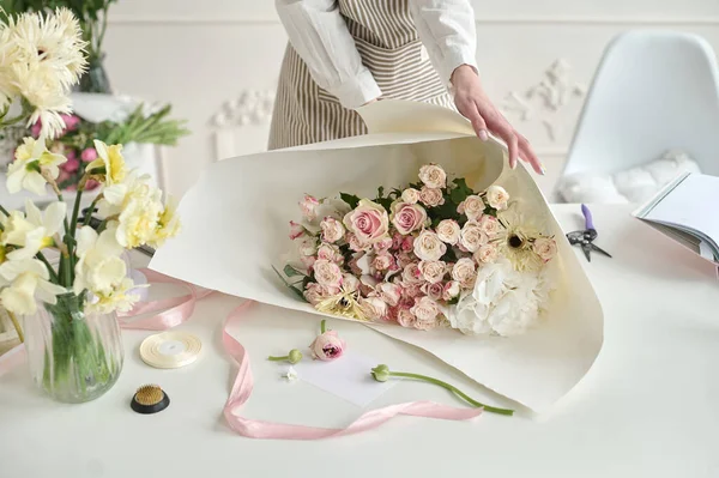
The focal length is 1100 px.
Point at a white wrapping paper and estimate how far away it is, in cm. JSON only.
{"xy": [358, 165], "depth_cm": 158.2}
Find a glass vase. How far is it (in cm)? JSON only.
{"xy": [73, 350], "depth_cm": 128.8}
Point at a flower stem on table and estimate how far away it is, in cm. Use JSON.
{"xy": [387, 374], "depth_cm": 138.5}
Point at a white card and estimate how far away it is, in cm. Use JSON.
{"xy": [345, 377], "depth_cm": 139.1}
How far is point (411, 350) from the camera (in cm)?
145.4
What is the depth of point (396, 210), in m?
1.480
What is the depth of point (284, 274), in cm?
157.6
